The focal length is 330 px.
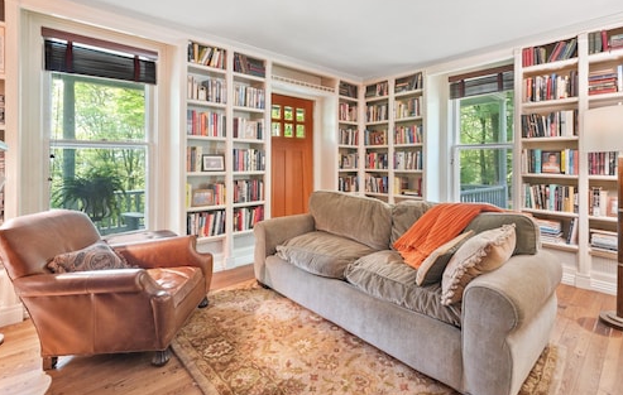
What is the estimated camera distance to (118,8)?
2734mm

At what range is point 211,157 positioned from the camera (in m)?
3.49

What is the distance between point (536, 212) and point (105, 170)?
4.22 metres

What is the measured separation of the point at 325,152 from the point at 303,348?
313cm

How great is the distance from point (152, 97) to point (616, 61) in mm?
4346

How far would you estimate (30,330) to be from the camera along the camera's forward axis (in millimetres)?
2335

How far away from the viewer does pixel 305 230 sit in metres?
3.09

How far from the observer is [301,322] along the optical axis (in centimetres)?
238

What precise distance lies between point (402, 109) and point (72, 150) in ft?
12.2

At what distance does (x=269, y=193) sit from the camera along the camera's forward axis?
3.98 m

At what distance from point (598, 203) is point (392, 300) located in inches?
94.8

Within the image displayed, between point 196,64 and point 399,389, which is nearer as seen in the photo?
point 399,389

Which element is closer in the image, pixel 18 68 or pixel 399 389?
pixel 399 389

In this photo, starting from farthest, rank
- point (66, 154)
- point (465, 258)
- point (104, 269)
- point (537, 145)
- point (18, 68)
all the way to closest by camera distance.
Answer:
point (537, 145)
point (66, 154)
point (18, 68)
point (104, 269)
point (465, 258)

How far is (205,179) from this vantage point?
362 centimetres

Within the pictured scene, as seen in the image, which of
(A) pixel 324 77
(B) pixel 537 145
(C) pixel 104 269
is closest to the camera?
(C) pixel 104 269

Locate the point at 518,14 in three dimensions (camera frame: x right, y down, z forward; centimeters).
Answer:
(176, -156, 273)

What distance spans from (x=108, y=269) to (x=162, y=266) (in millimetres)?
406

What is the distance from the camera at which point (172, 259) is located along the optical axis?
7.83ft

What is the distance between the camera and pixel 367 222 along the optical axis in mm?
2745

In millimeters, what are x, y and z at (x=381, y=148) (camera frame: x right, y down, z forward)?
(1029, -731, 4827)

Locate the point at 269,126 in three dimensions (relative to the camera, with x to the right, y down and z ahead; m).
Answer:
(-0.49, -0.83, 3.85)
